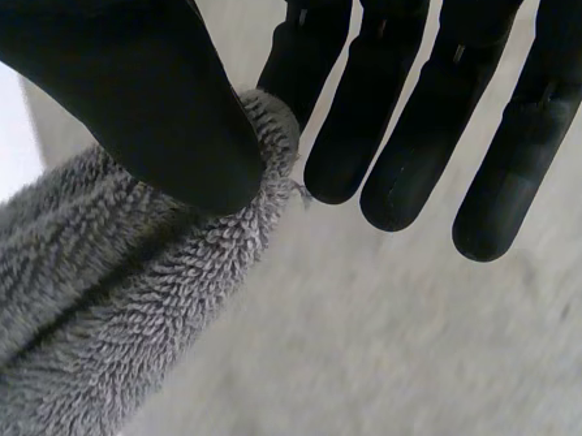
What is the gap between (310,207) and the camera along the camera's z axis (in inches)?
26.19

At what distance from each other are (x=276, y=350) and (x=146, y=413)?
0.189 meters

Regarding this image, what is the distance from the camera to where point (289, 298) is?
66.2 cm

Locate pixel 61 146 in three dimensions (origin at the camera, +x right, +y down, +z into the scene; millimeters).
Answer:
(-308, -96, 718)

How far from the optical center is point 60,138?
2.357 ft

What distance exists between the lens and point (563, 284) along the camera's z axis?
0.624m

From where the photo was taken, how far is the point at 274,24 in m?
0.703

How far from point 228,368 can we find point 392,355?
0.212 m

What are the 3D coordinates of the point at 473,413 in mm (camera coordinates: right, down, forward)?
(230, 247, 621)

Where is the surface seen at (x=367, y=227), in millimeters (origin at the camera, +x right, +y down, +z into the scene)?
(100, 12, 660)

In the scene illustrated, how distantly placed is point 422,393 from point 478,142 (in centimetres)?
33.1

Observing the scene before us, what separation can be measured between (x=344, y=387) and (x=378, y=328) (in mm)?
86

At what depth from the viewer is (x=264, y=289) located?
26.25 inches

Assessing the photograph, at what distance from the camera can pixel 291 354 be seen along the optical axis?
0.655 metres

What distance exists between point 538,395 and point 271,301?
0.359 metres

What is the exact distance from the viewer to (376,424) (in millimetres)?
633

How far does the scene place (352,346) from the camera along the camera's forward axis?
64.7 cm

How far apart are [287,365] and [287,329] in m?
0.045
